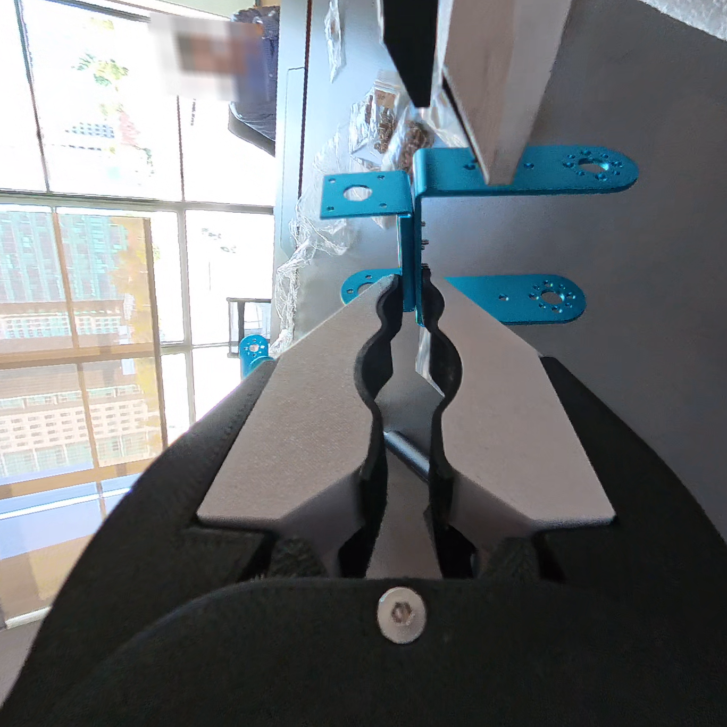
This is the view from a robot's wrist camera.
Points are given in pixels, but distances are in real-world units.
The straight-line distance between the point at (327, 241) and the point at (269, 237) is 350.4 cm.
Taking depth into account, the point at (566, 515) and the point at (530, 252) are 15.6 cm apart.
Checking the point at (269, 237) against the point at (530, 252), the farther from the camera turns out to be the point at (269, 237).
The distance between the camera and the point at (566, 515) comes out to 6.4 cm.
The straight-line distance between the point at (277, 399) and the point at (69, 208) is 378.1 cm.
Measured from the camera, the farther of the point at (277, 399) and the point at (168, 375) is the point at (168, 375).
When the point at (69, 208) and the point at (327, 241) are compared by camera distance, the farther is the point at (69, 208).
